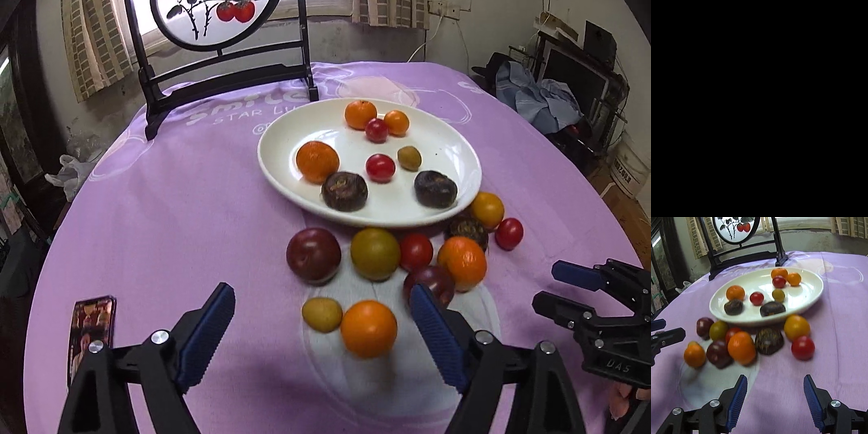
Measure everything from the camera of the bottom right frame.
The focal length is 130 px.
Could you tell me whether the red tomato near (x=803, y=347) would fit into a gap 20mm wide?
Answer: No
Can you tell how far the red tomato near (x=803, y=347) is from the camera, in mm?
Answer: 161mm
